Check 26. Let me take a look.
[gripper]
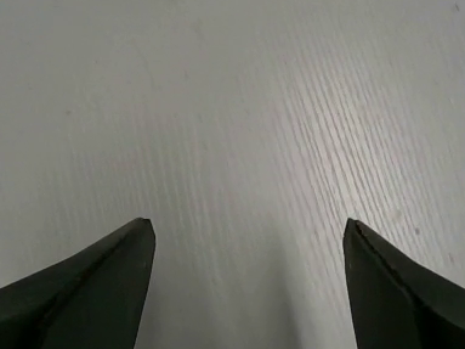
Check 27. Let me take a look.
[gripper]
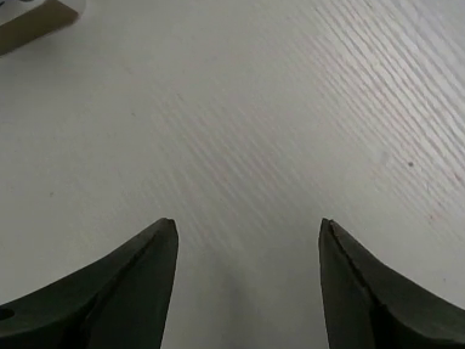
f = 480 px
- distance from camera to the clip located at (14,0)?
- 9.3 inches
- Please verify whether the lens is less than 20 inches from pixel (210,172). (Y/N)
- Y
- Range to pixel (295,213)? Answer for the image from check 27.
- 8.8 inches
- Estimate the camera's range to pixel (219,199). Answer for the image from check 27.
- 9.2 inches
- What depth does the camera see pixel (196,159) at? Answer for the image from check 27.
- 9.3 inches
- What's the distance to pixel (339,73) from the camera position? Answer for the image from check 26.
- 9.3 inches
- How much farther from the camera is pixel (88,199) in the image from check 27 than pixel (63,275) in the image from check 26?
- 6.0 inches
